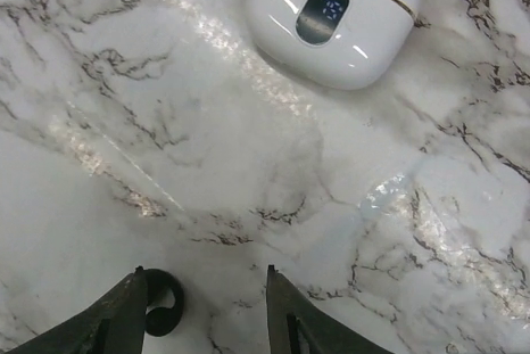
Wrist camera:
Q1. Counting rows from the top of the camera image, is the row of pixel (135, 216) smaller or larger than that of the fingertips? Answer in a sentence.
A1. The row number is smaller for pixel (135, 216).

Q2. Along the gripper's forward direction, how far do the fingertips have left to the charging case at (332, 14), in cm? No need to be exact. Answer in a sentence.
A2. The charging case lies ahead of the gripper tips, along the gripper axis, by 6 cm.

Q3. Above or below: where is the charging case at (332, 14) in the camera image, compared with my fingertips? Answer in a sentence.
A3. In the camera image, the charging case at (332, 14) is above the fingertips.

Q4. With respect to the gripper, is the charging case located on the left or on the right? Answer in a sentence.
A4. With respect to the fingers, the charging case is located on the right.

